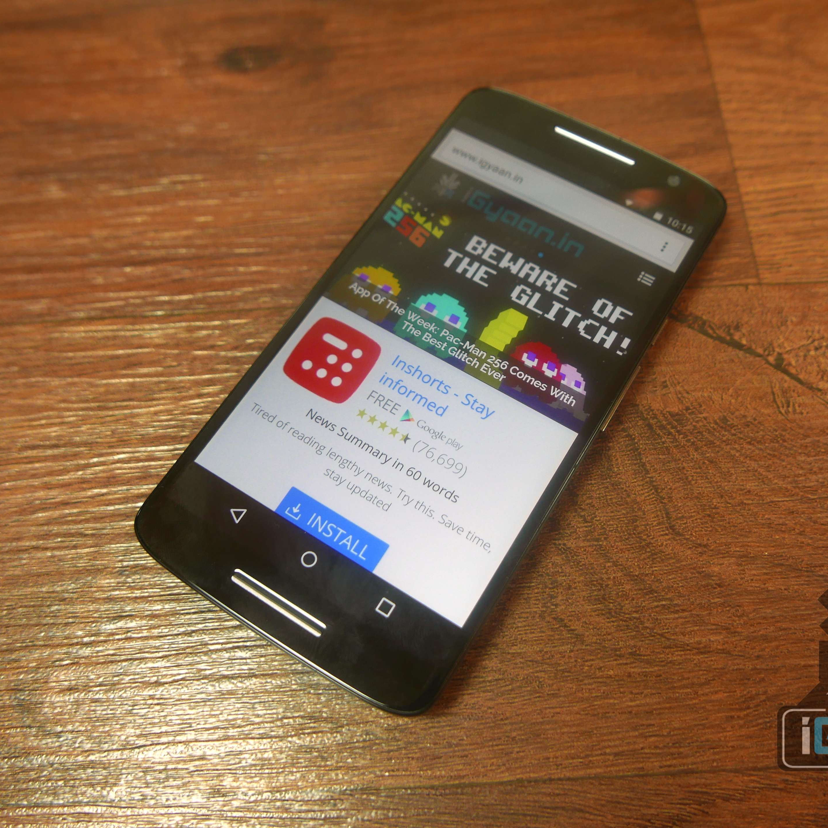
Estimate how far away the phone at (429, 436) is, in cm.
19.4
